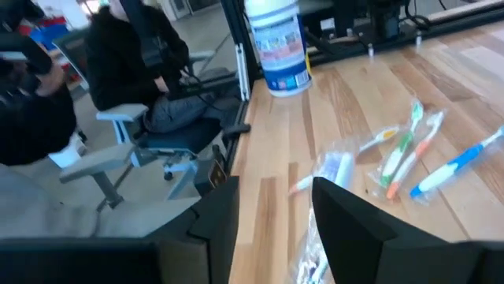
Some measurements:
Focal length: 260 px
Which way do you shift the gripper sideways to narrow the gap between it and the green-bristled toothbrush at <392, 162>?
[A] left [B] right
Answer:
B
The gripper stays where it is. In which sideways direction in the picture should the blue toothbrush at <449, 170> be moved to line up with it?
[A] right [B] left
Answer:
B
